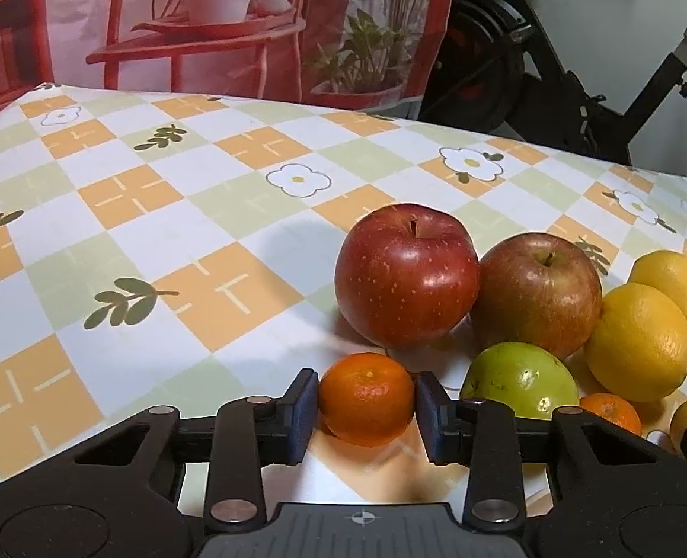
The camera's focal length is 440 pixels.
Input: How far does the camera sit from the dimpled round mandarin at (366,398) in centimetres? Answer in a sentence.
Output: Looking through the camera, the dimpled round mandarin at (366,398) is about 15.2 cm away.
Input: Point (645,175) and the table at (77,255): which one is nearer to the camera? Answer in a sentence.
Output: Depth-wise, of point (645,175) and the table at (77,255), the nearer is the table at (77,255).
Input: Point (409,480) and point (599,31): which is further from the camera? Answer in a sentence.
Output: Between point (409,480) and point (599,31), the more distant from the lens is point (599,31).
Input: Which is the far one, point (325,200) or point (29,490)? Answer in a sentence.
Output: Between point (325,200) and point (29,490), the object deeper in the scene is point (325,200).
